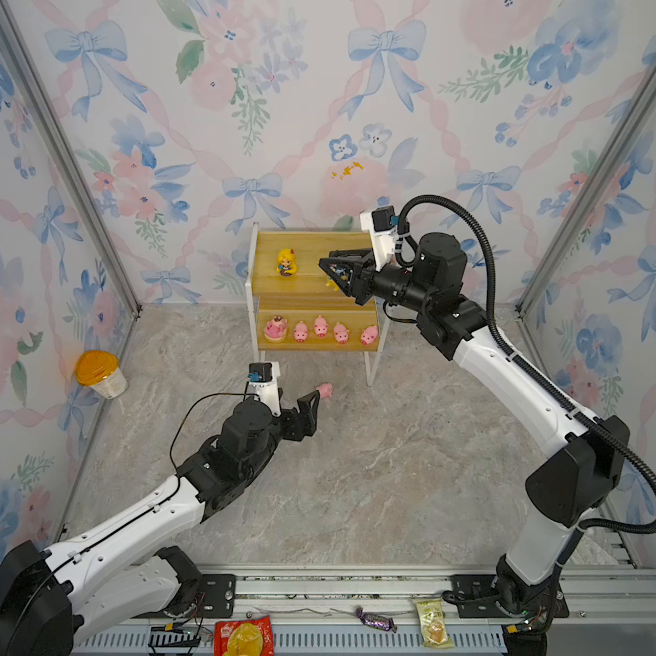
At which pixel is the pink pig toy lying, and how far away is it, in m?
(341, 334), 0.928 m
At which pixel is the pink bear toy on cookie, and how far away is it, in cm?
(275, 330), 92.4 cm
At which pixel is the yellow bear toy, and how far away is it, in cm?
(286, 257), 78.7 cm
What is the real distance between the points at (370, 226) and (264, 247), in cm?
34.5
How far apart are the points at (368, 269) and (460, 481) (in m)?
0.557
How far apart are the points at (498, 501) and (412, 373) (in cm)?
36.1
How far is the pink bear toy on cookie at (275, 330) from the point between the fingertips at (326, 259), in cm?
26.5
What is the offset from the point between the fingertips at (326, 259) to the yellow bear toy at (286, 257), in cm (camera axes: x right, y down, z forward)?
-7.2, -2.2, 7.9
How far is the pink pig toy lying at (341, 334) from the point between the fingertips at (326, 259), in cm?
25.5
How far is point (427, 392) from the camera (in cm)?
105.2
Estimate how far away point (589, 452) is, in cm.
45.4
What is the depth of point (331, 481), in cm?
90.0
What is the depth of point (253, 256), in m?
0.828
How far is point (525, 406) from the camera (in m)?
0.512
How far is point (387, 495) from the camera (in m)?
0.884
